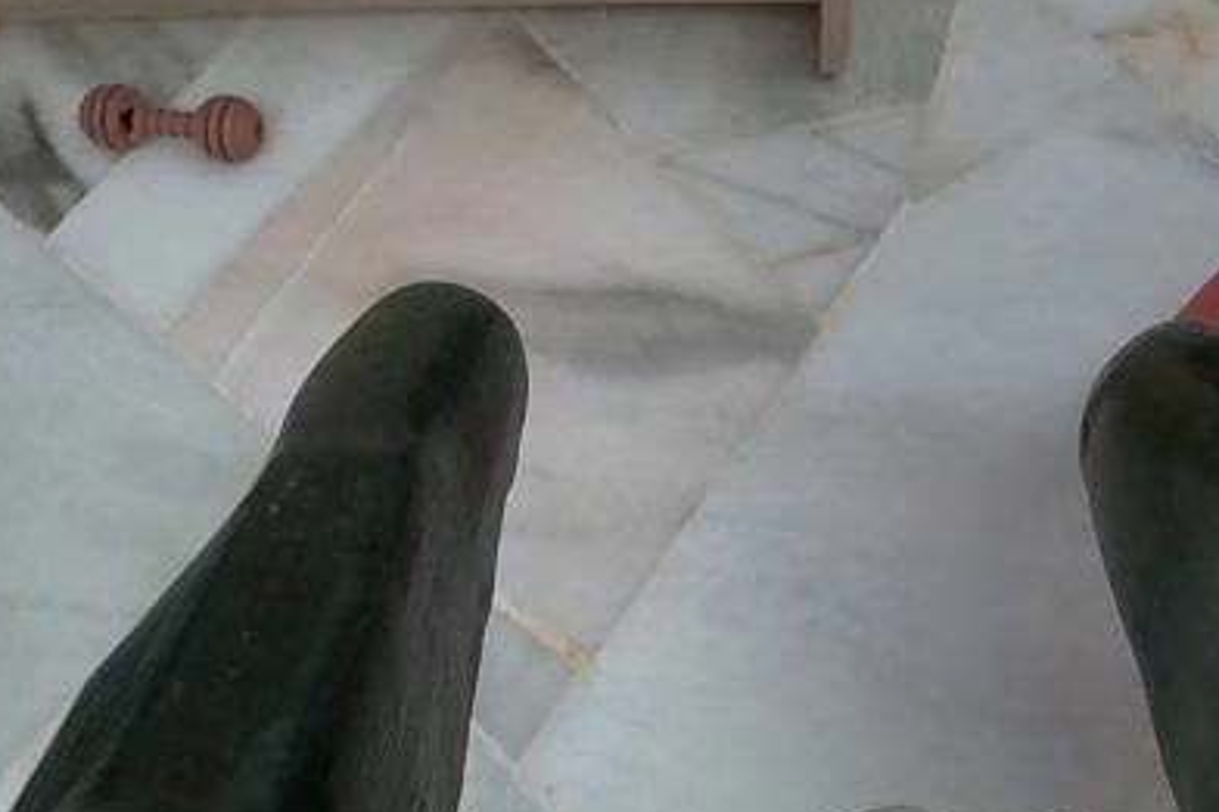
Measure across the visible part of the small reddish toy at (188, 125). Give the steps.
True size ~ 11.9 cm
Endpoints: (78, 115), (261, 132)
Apparent size = sqrt((261 - 78)**2 + (132 - 115)**2) = 184 px
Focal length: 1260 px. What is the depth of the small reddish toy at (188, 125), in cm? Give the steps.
Depth = focal length * true size / apparent size = 1260 * 11.9 / 184 = 81.5 cm
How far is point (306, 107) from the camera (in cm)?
81.6
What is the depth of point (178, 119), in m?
0.787
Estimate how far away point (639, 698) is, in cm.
62.5
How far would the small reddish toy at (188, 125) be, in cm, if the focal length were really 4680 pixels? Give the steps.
Depth = focal length * true size / apparent size = 4680 * 11.9 / 184 = 302.7 cm
